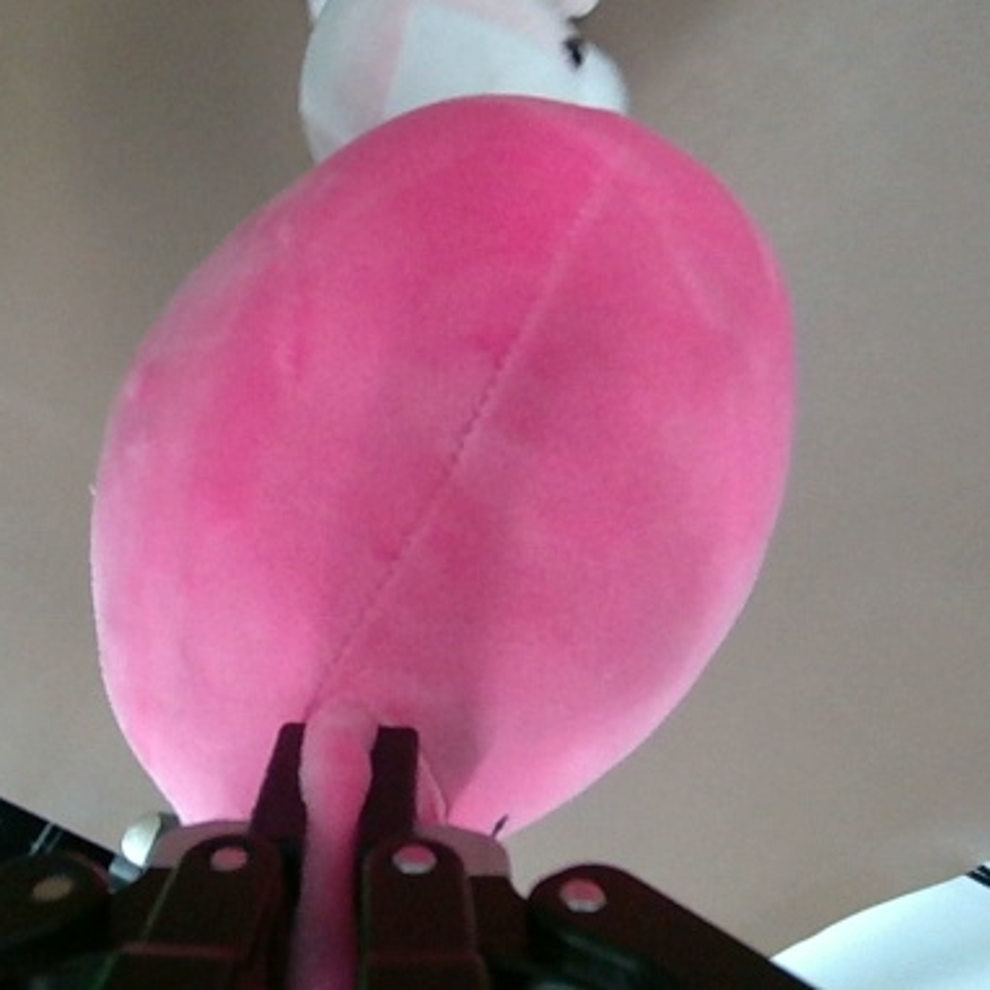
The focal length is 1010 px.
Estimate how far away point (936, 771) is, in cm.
66.8
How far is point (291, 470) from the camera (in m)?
0.159
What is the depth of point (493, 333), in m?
0.162
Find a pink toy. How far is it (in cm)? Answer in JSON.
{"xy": [444, 452], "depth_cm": 15.7}
